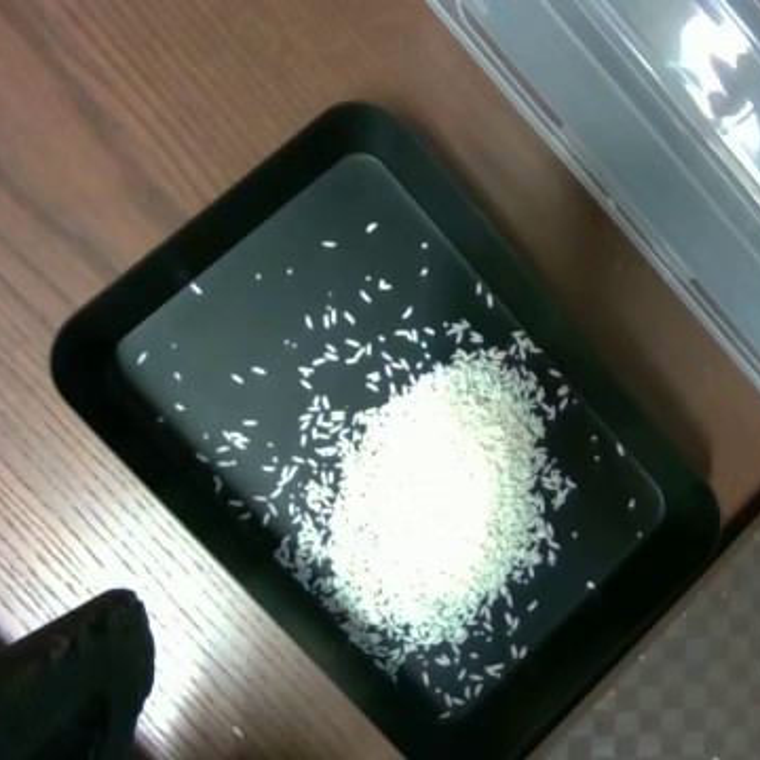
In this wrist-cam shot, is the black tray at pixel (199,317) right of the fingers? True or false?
False.
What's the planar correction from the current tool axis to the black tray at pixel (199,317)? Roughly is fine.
12 cm left and 4 cm down.
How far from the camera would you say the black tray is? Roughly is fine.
33 cm.
